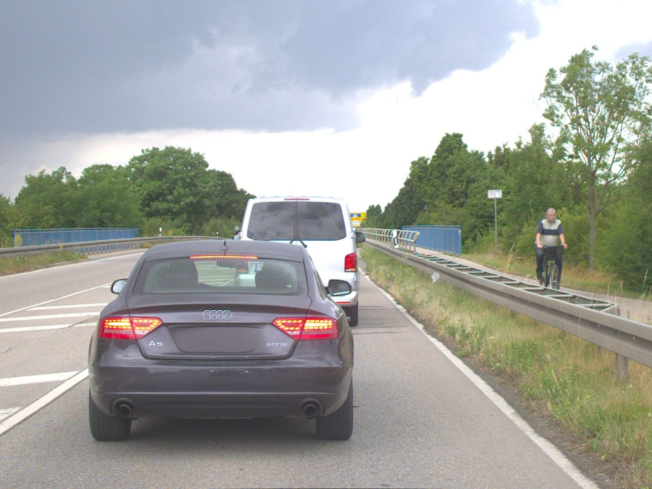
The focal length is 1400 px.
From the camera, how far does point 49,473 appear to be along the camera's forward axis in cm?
859

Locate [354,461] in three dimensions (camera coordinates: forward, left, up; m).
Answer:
(9.07, -0.19, -1.40)

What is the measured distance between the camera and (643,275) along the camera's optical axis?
30.7 metres

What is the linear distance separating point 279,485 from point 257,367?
2.94 feet

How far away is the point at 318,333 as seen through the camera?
350 inches

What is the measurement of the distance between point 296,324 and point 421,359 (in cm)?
720

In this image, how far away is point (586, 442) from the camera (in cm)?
962

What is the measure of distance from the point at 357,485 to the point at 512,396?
458 centimetres

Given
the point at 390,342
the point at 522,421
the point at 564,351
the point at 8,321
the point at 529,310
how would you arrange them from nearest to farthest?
the point at 522,421 → the point at 564,351 → the point at 529,310 → the point at 390,342 → the point at 8,321

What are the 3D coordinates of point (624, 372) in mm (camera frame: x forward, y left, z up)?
(12085, -2586, -1096)

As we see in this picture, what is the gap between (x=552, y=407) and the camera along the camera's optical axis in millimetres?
11026

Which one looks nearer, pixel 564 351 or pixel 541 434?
pixel 541 434

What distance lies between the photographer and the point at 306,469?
8700 millimetres

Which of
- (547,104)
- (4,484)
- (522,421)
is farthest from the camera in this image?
(547,104)

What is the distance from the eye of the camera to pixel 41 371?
1430cm

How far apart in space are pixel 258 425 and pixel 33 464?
144 centimetres

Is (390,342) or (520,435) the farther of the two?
(390,342)

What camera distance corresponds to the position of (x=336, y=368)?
29.1 ft

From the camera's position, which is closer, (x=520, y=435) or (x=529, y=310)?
(x=520, y=435)

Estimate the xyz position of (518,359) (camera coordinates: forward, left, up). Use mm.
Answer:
(13807, -1905, -1132)

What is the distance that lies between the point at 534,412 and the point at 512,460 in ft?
7.49

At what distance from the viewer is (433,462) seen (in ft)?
29.7

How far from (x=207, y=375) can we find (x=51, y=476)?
3.65 feet
